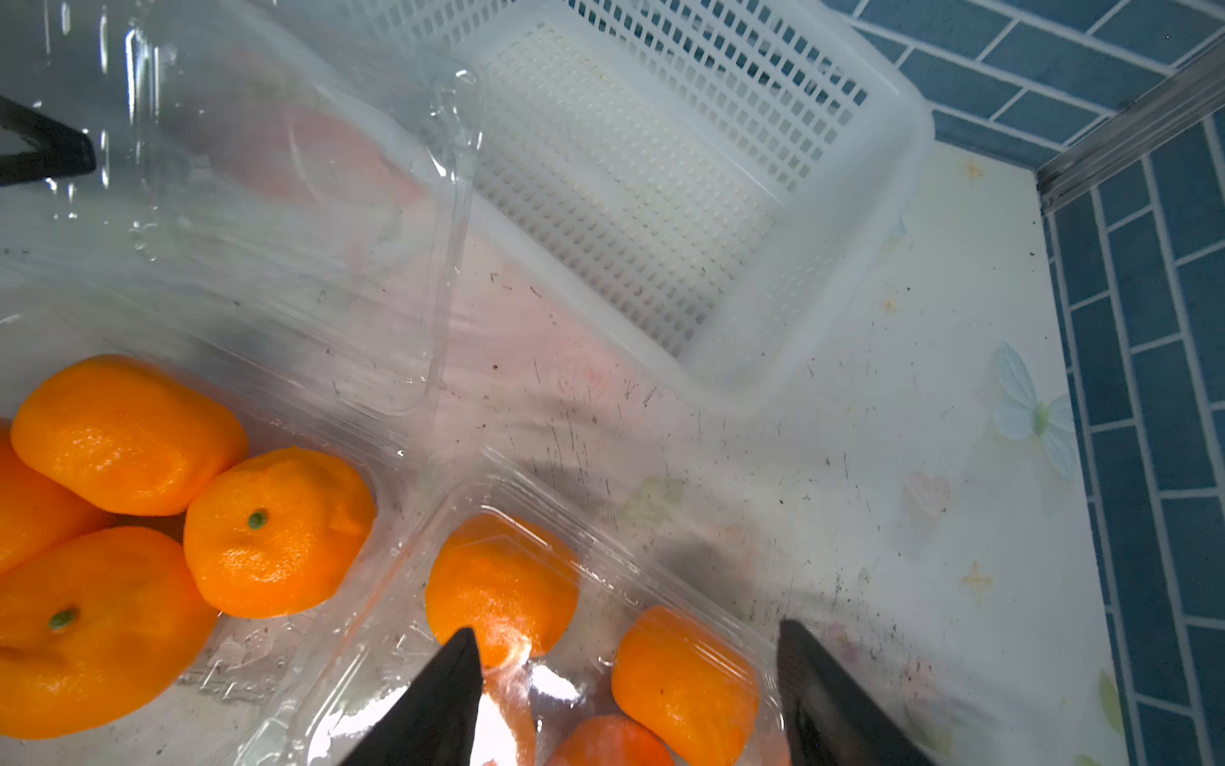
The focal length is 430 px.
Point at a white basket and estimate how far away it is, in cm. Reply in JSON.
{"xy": [708, 139], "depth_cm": 37.7}
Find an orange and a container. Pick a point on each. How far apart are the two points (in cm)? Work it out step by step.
Orange: at (282, 517), depth: about 20.4 cm
Container: at (363, 668), depth: about 24.0 cm
Offset in the image plane: about 9.0 cm
Depth offset = 24.0 - 20.4 = 3.6 cm
Total distance = sqrt(offset in the image plane^2 + depth offset^2) = sqrt(9.0^2 + 3.6^2) = 9.7 cm
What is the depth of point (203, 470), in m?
0.205
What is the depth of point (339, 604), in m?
0.246
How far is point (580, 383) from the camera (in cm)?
30.5
